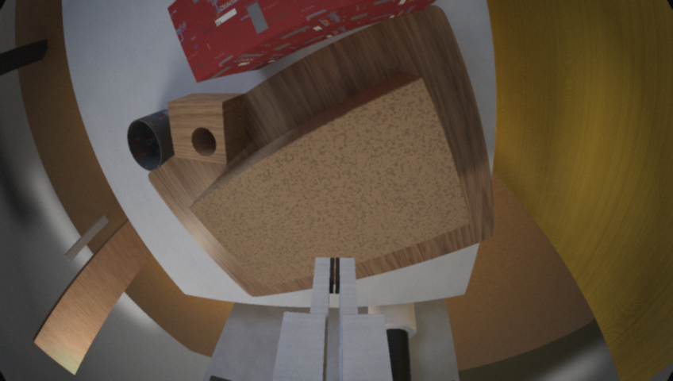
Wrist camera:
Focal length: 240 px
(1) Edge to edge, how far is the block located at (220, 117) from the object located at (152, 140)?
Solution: Approx. 14 mm.
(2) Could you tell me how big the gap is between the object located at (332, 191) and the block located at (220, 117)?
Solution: Approx. 9 mm.
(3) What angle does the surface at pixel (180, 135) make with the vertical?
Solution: Approx. 90°.
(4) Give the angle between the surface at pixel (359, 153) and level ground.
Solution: Approx. 0°.
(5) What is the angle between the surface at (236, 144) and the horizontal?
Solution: Approx. 90°.
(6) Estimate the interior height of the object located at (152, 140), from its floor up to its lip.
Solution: Approx. 38 mm.
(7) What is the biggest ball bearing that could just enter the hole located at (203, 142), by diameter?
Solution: Approx. 28 mm.
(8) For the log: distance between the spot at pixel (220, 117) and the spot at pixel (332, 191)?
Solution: Approx. 110 mm.
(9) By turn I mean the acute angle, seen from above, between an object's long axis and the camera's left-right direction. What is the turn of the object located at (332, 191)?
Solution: Approx. 30°.
